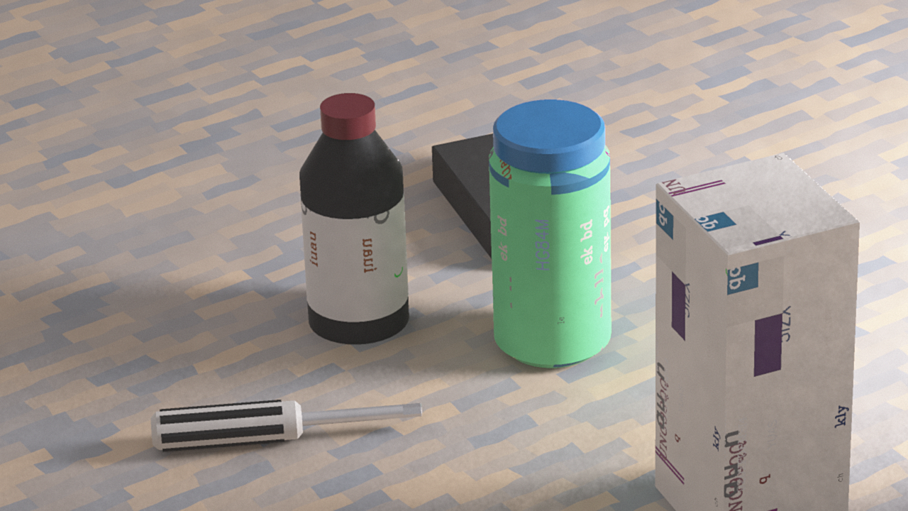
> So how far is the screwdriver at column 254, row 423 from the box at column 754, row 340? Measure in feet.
1.0 ft
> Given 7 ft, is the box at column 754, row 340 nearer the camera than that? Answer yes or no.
Yes
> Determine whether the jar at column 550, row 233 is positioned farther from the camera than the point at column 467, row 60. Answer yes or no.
No
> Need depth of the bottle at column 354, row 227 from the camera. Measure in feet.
5.7 ft
